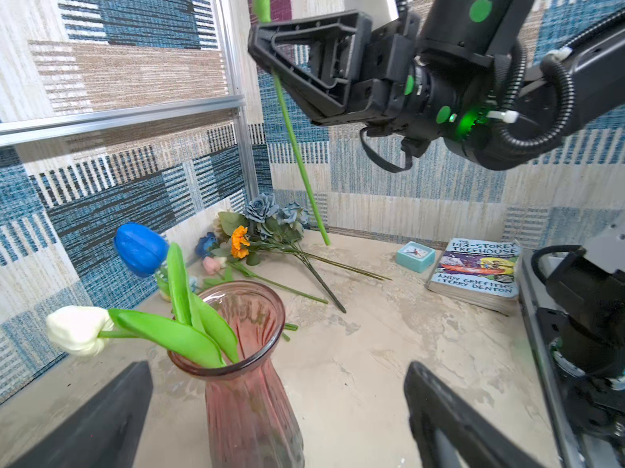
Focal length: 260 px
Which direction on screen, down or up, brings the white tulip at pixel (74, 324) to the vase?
Down

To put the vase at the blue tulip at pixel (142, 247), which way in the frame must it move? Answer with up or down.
Up

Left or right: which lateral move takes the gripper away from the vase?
Right

